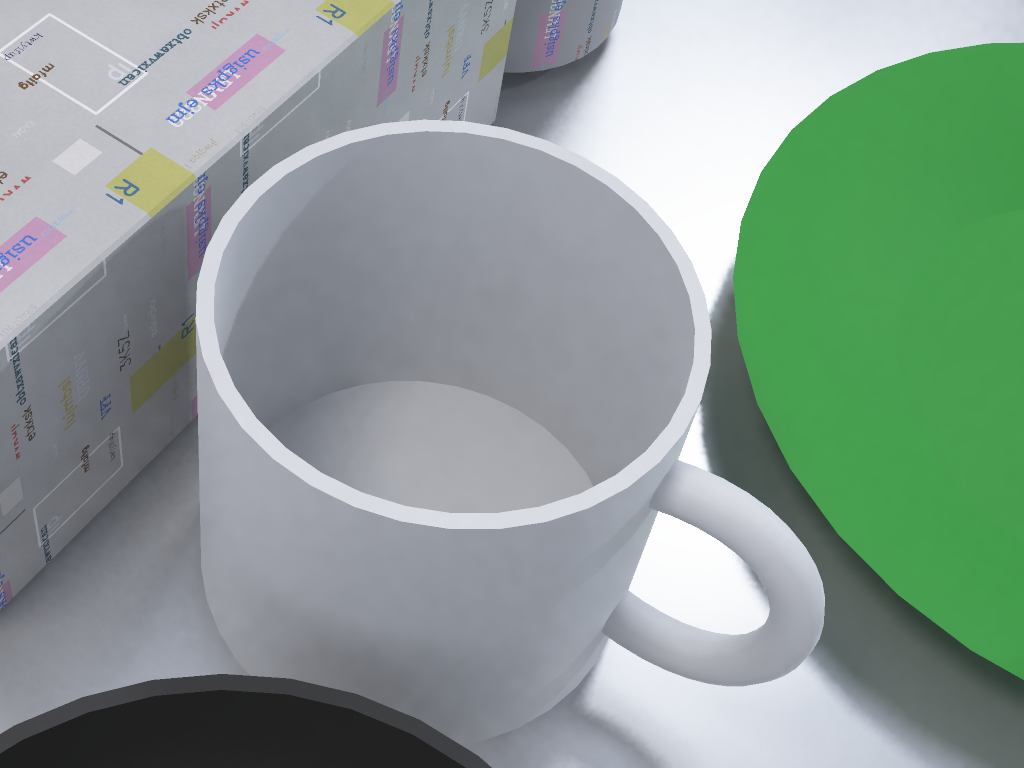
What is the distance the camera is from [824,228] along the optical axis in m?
0.424

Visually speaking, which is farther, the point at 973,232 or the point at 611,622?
the point at 973,232

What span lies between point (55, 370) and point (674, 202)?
18.2cm

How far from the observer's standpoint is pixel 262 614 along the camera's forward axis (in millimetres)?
324

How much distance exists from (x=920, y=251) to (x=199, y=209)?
0.193 m

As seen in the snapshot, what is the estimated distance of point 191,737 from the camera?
0.989 ft

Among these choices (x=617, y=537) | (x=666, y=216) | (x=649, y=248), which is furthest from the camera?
(x=666, y=216)

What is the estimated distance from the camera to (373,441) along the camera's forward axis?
0.381 meters

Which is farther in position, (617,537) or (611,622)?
(611,622)

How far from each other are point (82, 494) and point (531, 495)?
0.095 m

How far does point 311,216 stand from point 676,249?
7.1 cm

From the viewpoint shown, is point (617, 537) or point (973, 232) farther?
point (973, 232)

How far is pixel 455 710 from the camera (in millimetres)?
332

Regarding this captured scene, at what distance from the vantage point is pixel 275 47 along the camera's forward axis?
34.5cm

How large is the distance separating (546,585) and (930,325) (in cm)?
16.4

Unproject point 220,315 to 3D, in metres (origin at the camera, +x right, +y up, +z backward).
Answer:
(-0.053, 0.012, -0.314)

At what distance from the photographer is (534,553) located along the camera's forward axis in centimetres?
28.8

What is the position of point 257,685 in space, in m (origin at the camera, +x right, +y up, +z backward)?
(-0.043, -0.051, -0.296)

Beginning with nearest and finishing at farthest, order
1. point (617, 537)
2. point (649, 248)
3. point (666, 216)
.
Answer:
point (617, 537) → point (649, 248) → point (666, 216)

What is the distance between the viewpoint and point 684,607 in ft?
1.220

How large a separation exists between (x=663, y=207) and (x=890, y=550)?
117 millimetres

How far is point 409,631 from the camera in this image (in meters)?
0.305

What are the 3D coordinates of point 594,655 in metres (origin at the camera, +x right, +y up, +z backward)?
(0.017, -0.055, -0.354)
